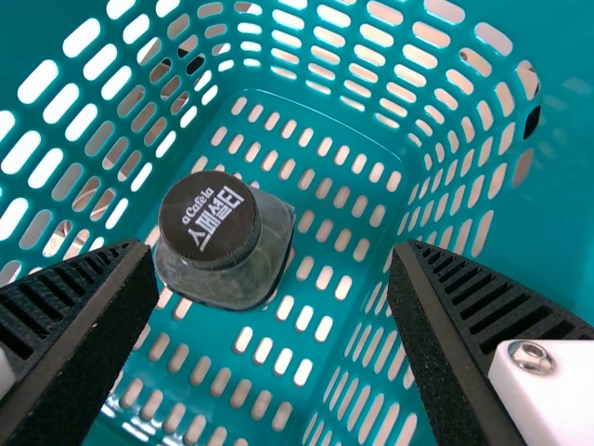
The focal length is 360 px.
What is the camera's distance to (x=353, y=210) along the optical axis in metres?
0.324

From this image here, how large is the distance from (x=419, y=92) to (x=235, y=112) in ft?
0.552

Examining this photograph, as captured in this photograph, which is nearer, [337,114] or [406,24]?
[406,24]

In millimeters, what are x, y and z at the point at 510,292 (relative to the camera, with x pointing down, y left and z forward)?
(18, -51, 86)

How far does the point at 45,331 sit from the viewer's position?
0.252 ft

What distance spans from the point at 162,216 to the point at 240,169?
191mm

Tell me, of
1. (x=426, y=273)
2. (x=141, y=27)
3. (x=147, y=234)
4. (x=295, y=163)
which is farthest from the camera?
(x=295, y=163)

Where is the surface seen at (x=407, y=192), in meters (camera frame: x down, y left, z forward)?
(-0.022, -0.098, 0.320)

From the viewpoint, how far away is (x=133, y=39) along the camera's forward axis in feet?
0.736

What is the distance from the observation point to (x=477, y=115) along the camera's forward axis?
0.239 m

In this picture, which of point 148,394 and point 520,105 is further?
point 148,394

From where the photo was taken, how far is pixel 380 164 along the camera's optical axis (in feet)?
1.104

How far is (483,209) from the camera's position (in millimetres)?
186

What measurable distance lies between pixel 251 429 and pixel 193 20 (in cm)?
30.8

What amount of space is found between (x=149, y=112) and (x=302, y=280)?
0.581ft

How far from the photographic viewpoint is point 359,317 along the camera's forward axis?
273 millimetres

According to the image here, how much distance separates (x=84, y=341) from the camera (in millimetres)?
76

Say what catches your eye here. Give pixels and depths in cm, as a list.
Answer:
- black-capped bottle [225, 240]: 14.2 cm
